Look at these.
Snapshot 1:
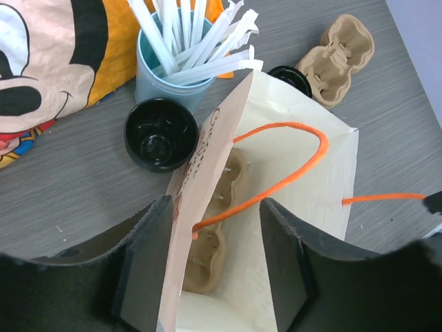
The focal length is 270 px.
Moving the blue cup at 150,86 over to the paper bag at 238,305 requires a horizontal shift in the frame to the right.
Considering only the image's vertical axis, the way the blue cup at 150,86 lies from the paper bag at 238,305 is up.
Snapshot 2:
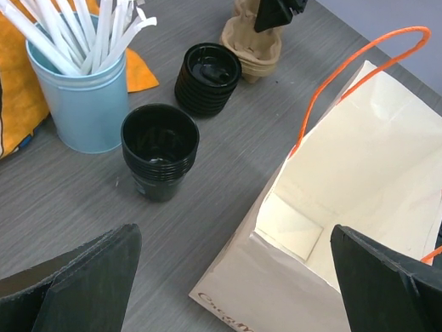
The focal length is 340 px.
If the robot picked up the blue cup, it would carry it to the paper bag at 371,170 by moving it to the right in the frame.
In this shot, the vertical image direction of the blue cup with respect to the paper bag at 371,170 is up.
